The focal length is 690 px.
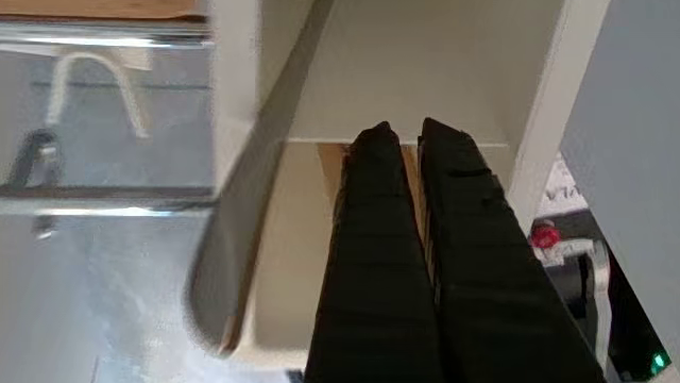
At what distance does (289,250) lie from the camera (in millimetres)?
224

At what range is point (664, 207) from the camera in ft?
0.807

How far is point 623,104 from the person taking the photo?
0.897ft

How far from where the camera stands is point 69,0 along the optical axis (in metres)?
0.146

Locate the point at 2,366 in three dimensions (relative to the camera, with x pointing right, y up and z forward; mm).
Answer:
(-308, -159, 632)

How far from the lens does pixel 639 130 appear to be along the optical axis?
0.262m

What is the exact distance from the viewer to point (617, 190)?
0.908ft

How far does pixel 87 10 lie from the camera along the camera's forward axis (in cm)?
14.7

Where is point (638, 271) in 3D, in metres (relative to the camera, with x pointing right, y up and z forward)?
(0.115, -0.031, 0.263)

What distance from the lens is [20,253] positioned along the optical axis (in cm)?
69.3

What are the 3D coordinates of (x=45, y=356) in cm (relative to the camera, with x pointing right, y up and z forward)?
(-32.3, -18.1, 75.8)

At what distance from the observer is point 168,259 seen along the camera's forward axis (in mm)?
976

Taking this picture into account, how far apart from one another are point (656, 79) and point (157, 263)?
0.831m
